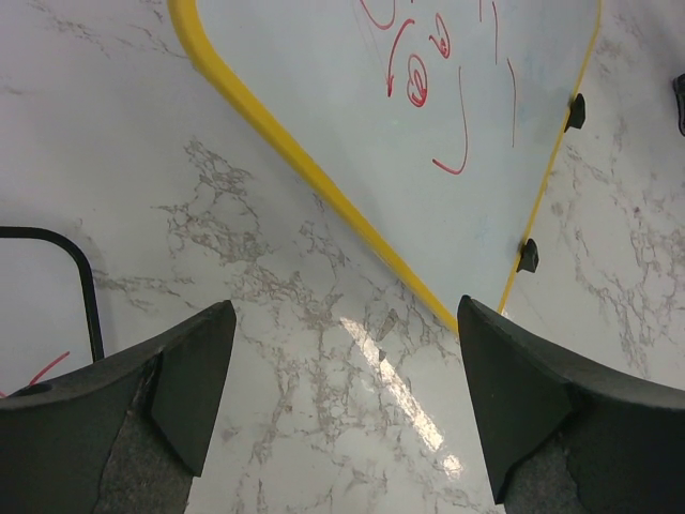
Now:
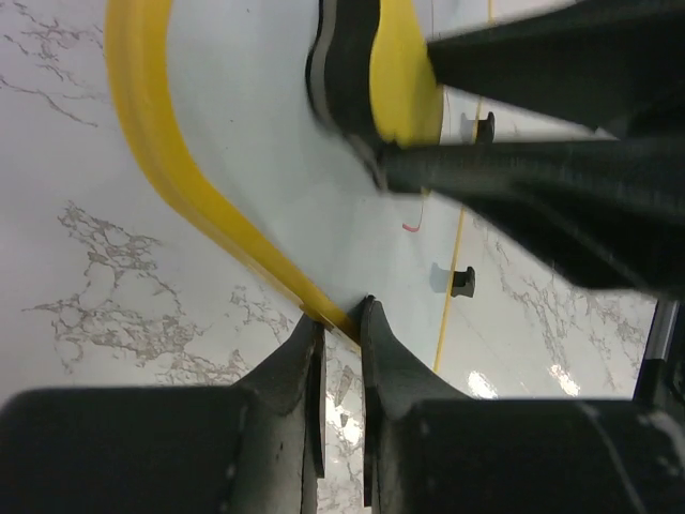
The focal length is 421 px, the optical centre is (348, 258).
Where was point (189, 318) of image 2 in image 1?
[264, 238]
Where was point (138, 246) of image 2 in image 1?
[235, 176]
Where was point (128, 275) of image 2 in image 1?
[225, 196]
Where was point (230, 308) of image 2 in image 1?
[298, 237]
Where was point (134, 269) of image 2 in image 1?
[229, 192]
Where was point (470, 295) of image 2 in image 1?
[532, 270]
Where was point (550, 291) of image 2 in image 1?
[638, 293]
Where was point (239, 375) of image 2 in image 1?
[296, 292]
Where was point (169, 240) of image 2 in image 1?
[259, 175]
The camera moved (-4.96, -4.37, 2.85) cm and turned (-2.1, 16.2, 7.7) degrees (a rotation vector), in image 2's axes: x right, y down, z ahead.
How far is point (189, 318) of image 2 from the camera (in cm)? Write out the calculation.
Match in image 1: (264, 238)
Lens distortion: small
Without the rotation = (264, 238) rotated by (2.1, -16.2, -7.7) degrees = (126, 241)
Parallax in y = 241 − 318 = -77 px
Pixels from centre = 241 − 258 = -17 px
Depth = (focal length × move down − pixels from centre × move ahead) ÷ parallax = (421 × (-4.37) − (-17) × 2.85) ÷ (-77) = (-1839.77 − (-48.45)) ÷ (-77) = -1791.32 ÷ (-77) = 23.3 cm
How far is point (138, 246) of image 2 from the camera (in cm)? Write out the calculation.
Match in image 1: (235, 176)
Lens distortion: small
Without the rotation = (235, 176) rotated by (2.1, -16.2, -7.7) degrees = (78, 175)
Parallax in y = 175 − 246 = -71 px
Pixels from centre = 175 − 258 = -83 px
Depth = (focal length × move down − pixels from centre × move ahead) ÷ parallax = (421 × (-4.37) − (-83) × 2.85) ÷ (-71) = (-1839.77 − (-236.55)) ÷ (-71) = -1603.22 ÷ (-71) = 22.6 cm
